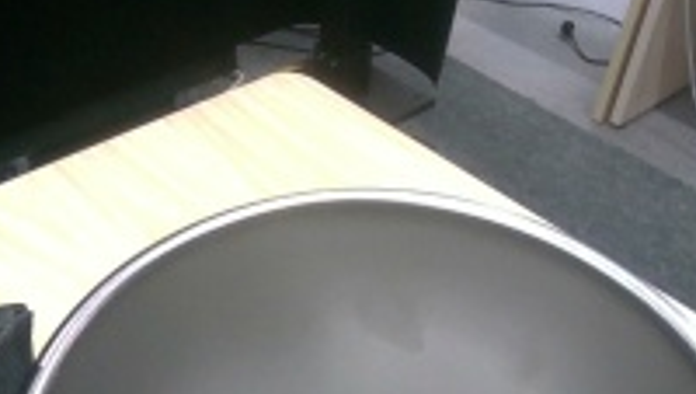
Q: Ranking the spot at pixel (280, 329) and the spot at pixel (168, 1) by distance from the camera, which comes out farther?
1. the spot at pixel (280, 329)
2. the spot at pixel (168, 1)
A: 2. the spot at pixel (168, 1)
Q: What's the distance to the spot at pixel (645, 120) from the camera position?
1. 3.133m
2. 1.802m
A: 2. 1.802m
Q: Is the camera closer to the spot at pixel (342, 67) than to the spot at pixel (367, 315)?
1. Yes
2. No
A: 2. No
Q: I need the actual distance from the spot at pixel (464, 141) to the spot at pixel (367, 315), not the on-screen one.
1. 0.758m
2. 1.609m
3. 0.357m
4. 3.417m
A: 2. 1.609m
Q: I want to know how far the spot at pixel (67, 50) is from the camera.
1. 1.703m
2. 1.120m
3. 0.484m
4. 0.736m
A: 2. 1.120m
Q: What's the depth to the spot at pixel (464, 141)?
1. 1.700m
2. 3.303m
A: 1. 1.700m
